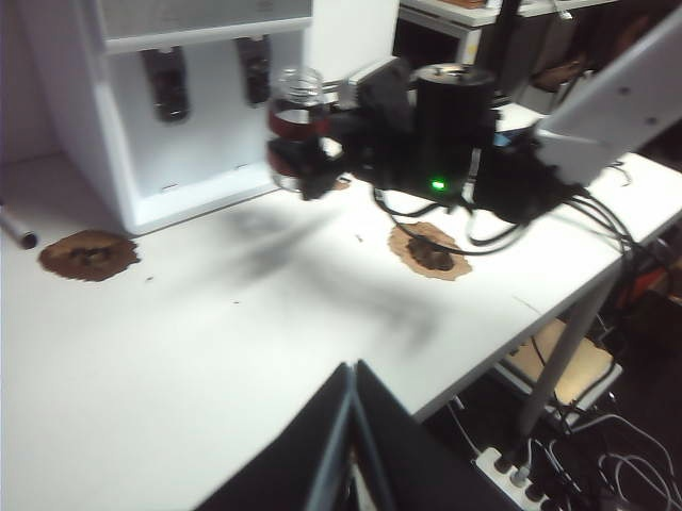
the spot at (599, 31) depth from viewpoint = 210.0 cm
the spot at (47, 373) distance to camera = 43.1 cm
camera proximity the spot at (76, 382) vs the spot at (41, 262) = the spot at (76, 382)
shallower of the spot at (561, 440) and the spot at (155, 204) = the spot at (155, 204)
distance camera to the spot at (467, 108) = 37.4 cm
